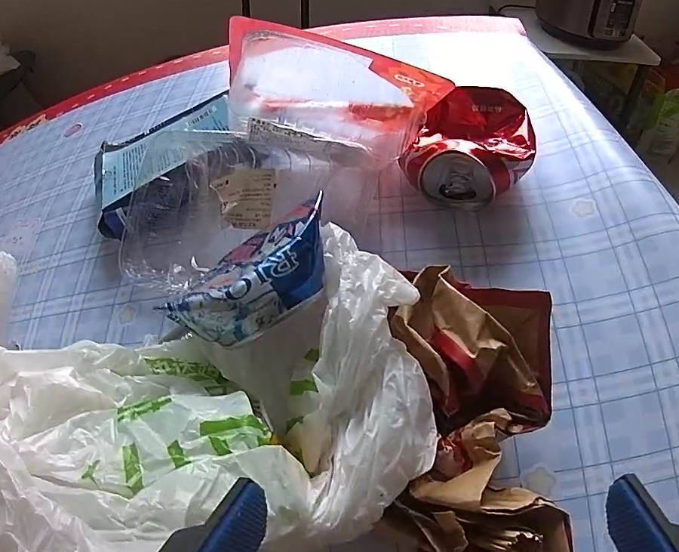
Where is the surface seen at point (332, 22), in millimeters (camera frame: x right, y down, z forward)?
(-57, -779, 1279)

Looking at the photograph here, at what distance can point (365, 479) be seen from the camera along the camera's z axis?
0.140 meters

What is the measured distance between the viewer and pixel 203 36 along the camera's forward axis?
1225mm

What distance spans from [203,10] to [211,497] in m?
1.384

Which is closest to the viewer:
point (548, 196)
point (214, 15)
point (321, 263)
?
point (321, 263)

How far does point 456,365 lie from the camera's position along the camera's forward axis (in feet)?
0.654

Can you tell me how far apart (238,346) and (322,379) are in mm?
38

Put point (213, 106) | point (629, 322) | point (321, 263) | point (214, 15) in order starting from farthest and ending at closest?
point (214, 15) > point (213, 106) > point (629, 322) > point (321, 263)

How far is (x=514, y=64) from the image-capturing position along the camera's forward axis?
0.418 meters

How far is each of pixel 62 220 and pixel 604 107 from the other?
1.508 meters

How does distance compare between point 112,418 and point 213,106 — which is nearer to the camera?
point 112,418

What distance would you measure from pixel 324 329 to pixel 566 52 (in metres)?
1.129

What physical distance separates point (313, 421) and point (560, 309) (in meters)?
0.175

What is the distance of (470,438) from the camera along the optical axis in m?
0.188

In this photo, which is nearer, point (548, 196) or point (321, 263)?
point (321, 263)

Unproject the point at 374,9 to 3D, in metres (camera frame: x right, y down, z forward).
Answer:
(0.065, -0.814, 1.247)

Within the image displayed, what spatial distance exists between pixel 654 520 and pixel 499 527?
0.102 m

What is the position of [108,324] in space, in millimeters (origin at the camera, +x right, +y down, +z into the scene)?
(-175, 29, 318)

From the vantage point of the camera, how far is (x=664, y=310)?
0.224 meters

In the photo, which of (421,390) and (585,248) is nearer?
(421,390)

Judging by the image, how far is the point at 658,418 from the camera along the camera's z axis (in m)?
0.198

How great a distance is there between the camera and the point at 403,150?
0.968 ft

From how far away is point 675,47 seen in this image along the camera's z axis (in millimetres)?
1232
